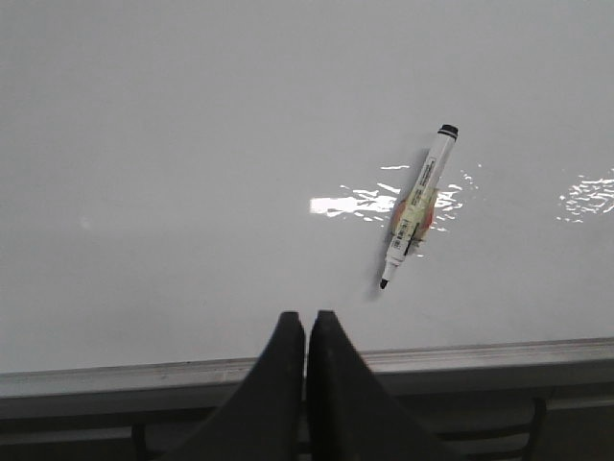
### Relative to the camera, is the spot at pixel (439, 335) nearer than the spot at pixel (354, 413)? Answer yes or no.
No.

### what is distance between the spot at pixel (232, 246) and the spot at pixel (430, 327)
The direct distance between the spot at pixel (232, 246) and the spot at pixel (430, 327) works out to 17.2 centimeters.

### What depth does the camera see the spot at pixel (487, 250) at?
Along the camera's viewing axis, the spot at pixel (487, 250) is 38.9 centimeters out.

